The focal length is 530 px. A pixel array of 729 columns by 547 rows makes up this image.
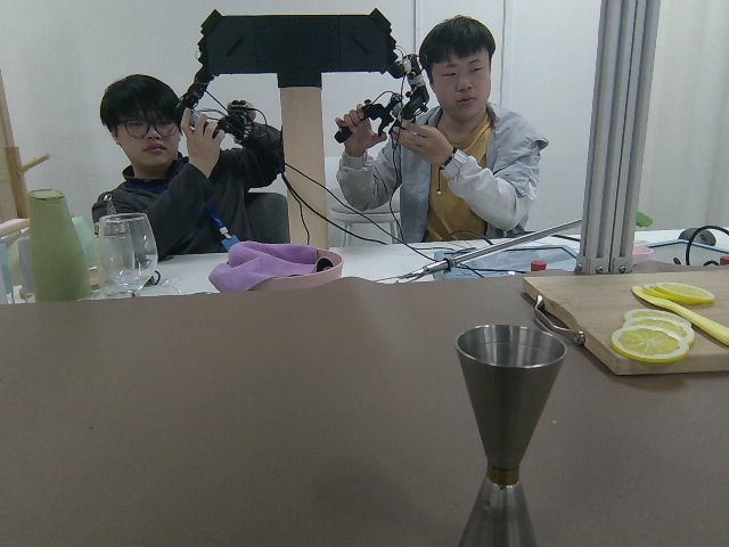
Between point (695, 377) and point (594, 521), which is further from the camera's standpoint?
point (695, 377)

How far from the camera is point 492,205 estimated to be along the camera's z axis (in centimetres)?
131.8

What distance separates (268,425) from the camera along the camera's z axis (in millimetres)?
386

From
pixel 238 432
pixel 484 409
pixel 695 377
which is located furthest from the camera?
pixel 695 377

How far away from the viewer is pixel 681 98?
99.09 inches

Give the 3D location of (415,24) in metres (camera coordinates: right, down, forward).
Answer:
(0.230, -1.157, 2.431)

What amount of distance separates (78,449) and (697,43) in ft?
9.559

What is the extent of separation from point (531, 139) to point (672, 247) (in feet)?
1.489

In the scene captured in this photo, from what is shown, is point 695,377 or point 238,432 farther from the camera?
point 695,377

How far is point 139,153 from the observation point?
139.0cm

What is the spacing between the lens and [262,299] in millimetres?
665

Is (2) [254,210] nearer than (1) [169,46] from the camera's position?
Yes

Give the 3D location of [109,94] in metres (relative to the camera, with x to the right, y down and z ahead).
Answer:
(-0.653, -0.467, 1.353)

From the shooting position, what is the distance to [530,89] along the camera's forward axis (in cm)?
258.2

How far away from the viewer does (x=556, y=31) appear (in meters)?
2.520

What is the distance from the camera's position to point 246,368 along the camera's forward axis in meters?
0.477

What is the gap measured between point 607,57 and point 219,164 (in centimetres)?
114.3

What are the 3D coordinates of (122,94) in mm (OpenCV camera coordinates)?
(-615, -463, 1341)

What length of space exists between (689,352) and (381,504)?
30.4 centimetres

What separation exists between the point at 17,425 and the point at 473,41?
121.3 cm

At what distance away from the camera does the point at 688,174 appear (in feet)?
8.244

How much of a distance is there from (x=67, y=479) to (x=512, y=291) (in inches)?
20.17

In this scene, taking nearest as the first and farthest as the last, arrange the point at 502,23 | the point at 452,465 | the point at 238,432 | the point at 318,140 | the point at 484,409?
the point at 484,409, the point at 452,465, the point at 238,432, the point at 318,140, the point at 502,23
